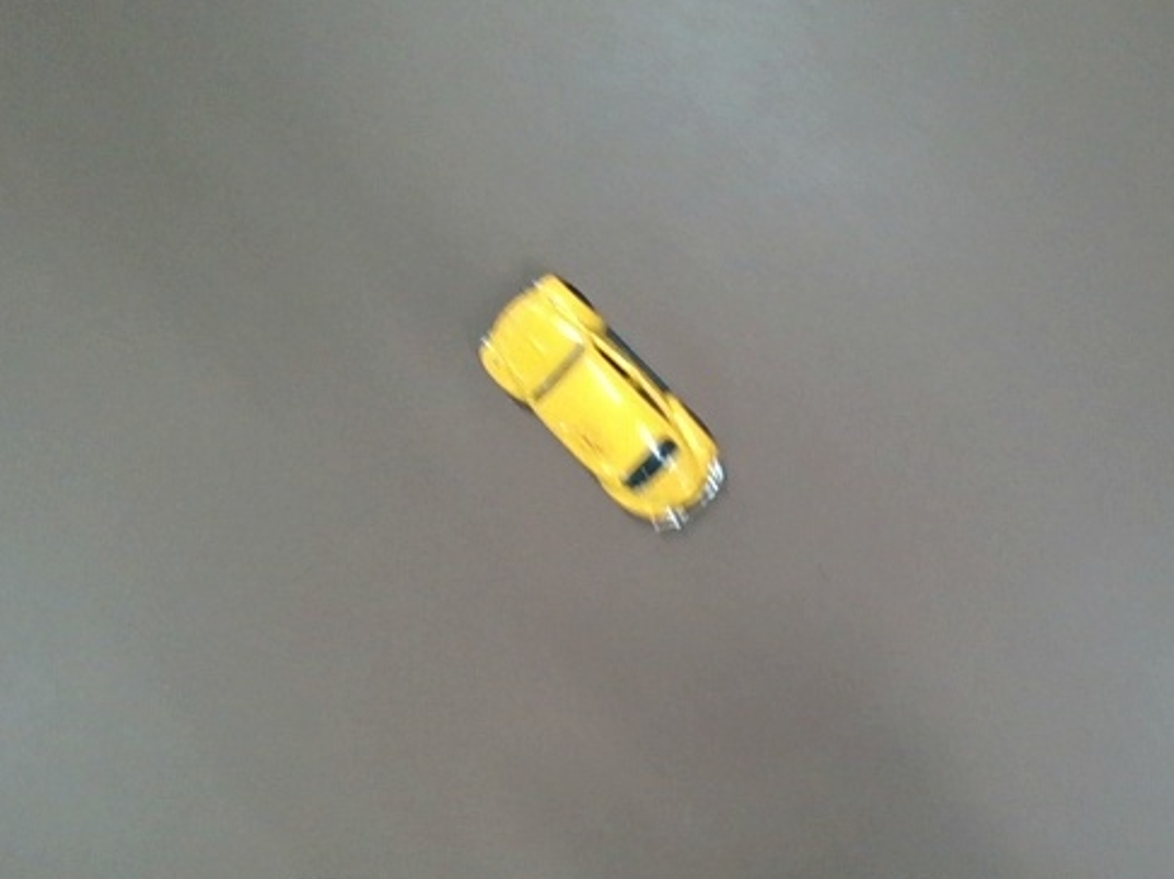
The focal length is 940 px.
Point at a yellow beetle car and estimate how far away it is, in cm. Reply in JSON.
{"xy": [547, 351], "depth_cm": 35.4}
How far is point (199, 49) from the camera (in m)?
0.374
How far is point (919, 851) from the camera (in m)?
0.402
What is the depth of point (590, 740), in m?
0.411
